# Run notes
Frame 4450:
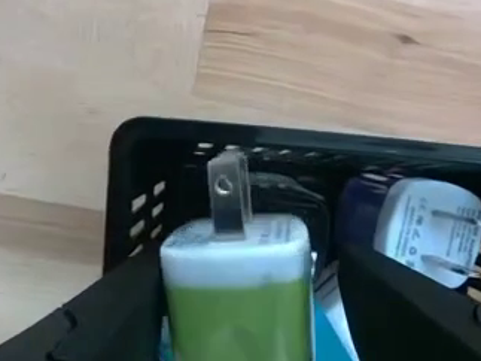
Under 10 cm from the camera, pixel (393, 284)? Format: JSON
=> {"result": true}
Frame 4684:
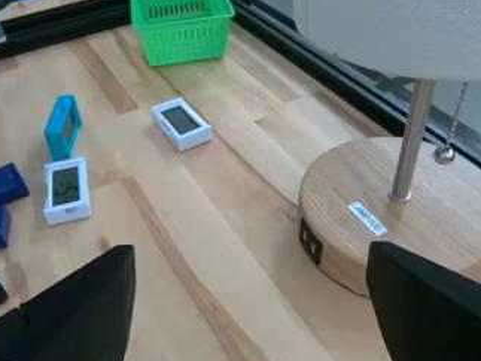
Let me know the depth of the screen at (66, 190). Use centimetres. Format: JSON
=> {"result_cm": 39.4}
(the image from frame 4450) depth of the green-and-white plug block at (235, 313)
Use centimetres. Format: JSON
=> {"result_cm": 8.8}
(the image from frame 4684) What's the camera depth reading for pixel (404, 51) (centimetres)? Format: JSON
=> {"result_cm": 20.2}
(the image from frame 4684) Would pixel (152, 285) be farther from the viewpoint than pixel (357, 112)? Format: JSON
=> {"result": false}
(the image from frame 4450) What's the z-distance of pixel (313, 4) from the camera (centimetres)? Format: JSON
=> {"result_cm": 16.3}
